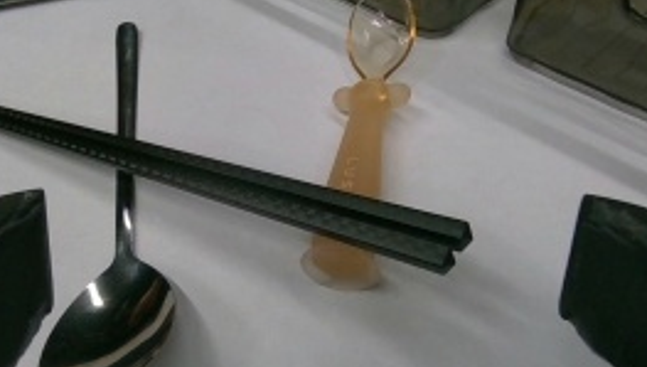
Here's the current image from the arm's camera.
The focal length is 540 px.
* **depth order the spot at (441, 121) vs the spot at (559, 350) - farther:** the spot at (441, 121)
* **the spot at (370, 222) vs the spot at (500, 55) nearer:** the spot at (370, 222)
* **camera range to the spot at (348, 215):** 6 inches
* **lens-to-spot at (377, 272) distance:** 6 inches
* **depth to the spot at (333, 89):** 8 inches
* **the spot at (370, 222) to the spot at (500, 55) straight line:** 4 inches
